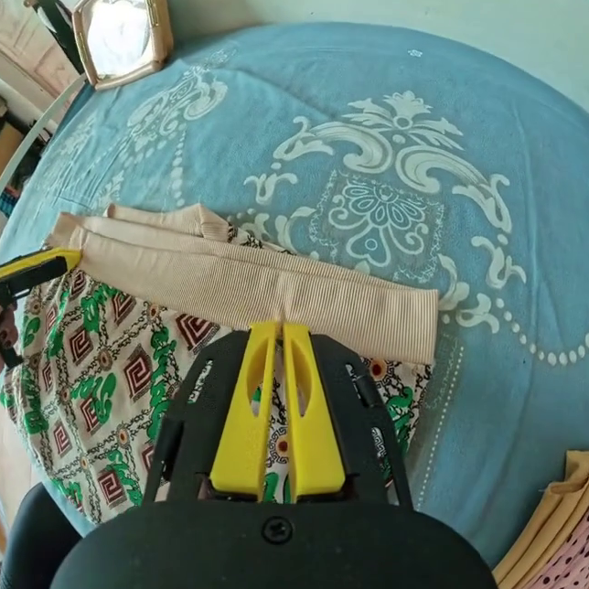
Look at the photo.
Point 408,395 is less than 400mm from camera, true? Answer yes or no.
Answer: yes
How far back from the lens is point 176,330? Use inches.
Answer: 9.6
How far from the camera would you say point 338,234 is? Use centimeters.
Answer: 24.8
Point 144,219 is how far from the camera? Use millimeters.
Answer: 308
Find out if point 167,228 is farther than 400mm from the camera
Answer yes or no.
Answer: no
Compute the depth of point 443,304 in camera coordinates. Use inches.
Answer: 8.2
